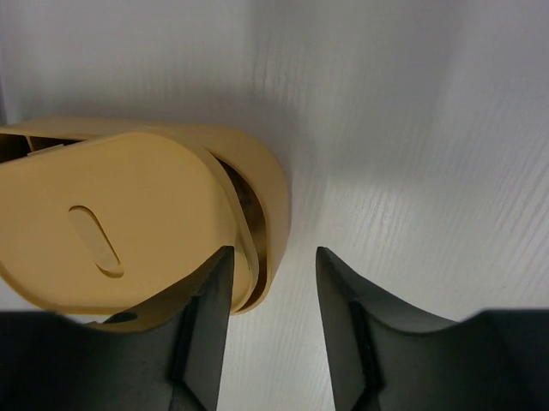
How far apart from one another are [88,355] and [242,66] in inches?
6.06

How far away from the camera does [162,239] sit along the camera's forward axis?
0.167m

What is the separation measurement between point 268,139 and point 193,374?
0.130 meters

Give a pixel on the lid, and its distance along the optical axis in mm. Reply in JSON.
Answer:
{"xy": [103, 223], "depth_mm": 174}

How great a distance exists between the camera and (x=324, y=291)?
0.113m

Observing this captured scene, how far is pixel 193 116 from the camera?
186 mm

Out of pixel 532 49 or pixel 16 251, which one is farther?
pixel 16 251

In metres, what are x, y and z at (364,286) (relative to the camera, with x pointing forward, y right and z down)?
(0.096, 0.025, 0.022)

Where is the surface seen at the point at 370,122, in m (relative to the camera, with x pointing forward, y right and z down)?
(0.160, 0.044, -0.042)

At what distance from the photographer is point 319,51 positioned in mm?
153

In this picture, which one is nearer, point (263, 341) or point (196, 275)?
point (196, 275)

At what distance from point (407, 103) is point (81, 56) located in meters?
0.180

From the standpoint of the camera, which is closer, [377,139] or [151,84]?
[377,139]

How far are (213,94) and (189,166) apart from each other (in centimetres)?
5.5

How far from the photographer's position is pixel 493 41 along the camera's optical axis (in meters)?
0.132

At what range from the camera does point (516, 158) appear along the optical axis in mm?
149

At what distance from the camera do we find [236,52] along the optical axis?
0.164 m

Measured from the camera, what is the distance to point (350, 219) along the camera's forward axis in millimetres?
187

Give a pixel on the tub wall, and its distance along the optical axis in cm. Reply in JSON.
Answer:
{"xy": [275, 192], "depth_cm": 16.7}
